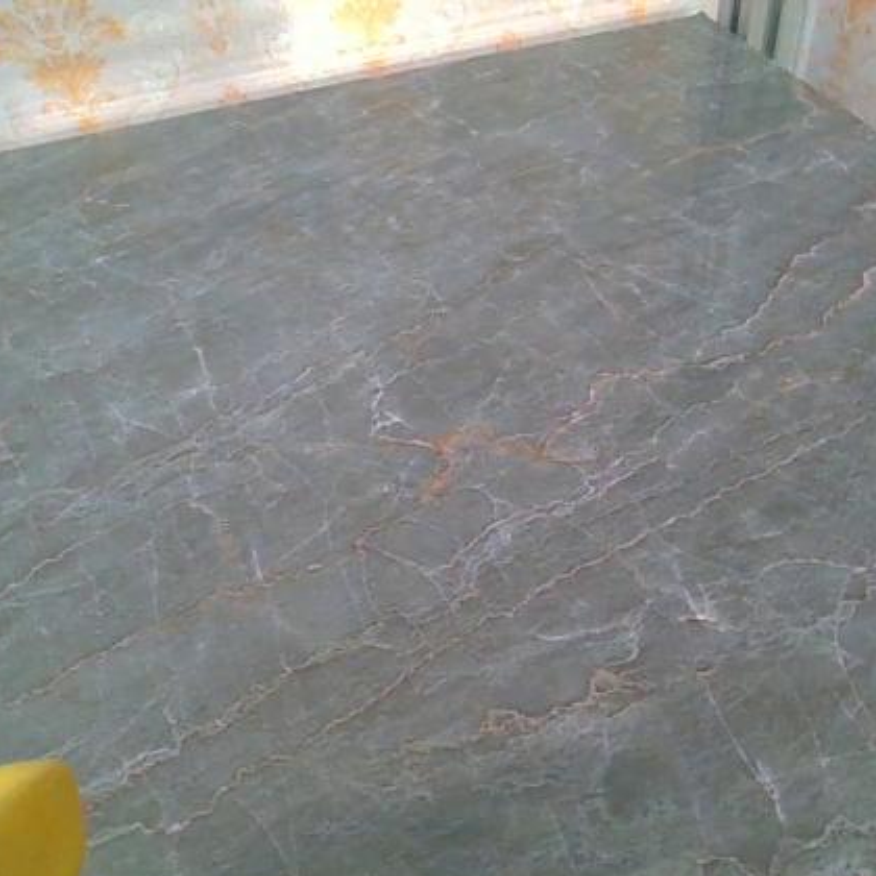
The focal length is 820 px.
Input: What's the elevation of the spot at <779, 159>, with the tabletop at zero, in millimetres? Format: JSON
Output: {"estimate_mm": 0}
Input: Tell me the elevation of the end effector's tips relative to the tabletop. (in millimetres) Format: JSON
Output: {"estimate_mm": 64}
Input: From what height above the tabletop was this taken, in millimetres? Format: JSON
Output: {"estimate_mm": 156}
